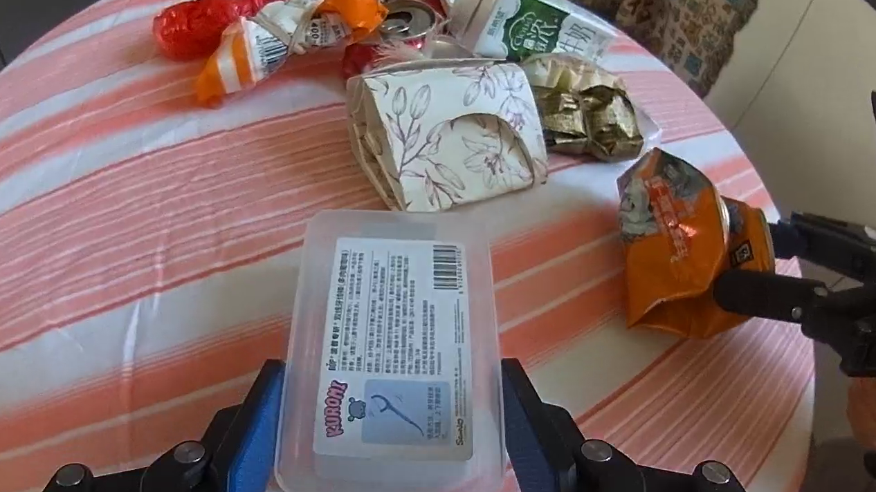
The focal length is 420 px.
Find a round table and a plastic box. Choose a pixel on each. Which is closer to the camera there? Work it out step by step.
Round table: pixel (47, 231), depth: about 13.8 cm
Plastic box: pixel (389, 354), depth: about 10.5 cm
Depths: 10.5 < 13.8
Closer: plastic box
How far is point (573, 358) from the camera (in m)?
0.137
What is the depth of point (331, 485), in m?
0.095
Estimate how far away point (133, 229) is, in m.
0.145
